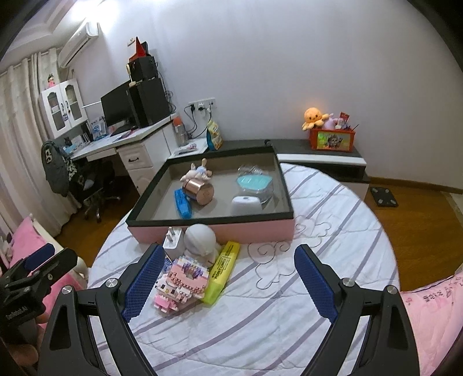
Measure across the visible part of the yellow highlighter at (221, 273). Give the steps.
Real size: about 2.7 cm
Edges: (211, 268), (229, 277)
Size in the image = sqrt((229 - 211)^2 + (277 - 268)^2) = 20 px
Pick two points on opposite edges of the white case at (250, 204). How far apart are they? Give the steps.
Real size: about 4.4 cm
Edges: (231, 206), (261, 204)
Size in the image = sqrt((261 - 231)^2 + (206 - 204)^2) = 30 px
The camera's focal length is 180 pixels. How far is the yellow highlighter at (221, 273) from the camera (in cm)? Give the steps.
Depth = focal length * real size / size in the image = 180 * 2.7 / 20 = 24.3 cm
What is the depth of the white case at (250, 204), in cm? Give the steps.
Depth = focal length * real size / size in the image = 180 * 4.4 / 30 = 26.4 cm
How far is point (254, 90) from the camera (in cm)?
115.2
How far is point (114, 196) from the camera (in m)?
1.74
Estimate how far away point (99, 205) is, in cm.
168.9
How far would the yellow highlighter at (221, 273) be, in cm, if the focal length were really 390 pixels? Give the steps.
Depth = focal length * real size / size in the image = 390 * 2.7 / 20 = 52.6 cm
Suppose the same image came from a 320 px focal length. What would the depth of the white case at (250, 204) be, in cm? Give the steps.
Depth = focal length * real size / size in the image = 320 * 4.4 / 30 = 46.9 cm
